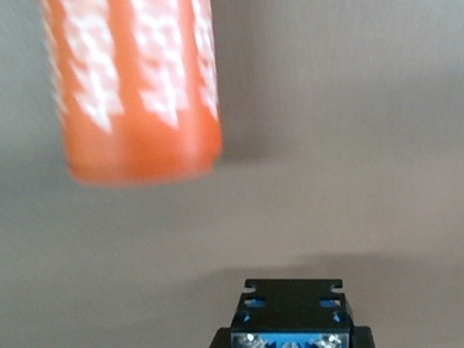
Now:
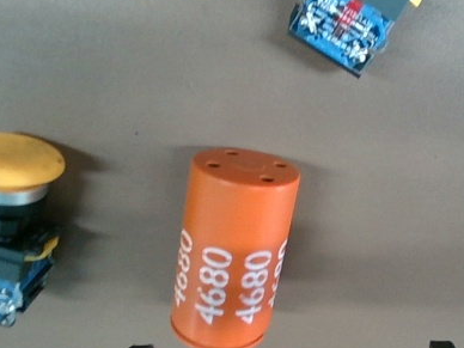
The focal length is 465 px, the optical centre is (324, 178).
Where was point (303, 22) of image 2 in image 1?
out of view
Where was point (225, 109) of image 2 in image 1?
out of view
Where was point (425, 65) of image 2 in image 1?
out of view
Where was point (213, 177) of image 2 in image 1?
out of view
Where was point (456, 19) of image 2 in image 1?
out of view
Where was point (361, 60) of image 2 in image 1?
out of view
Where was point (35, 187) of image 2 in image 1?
out of view
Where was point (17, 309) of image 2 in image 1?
out of view
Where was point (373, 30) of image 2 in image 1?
out of view
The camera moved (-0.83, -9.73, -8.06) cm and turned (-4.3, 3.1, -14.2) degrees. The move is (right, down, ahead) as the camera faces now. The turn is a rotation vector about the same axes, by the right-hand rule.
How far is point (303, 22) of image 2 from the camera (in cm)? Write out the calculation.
In image 1: out of view, so can't triangulate
Depth ≈ 17.2 cm
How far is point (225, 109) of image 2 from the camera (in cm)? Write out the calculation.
In image 1: out of view, so can't triangulate
Depth ≈ 20.6 cm
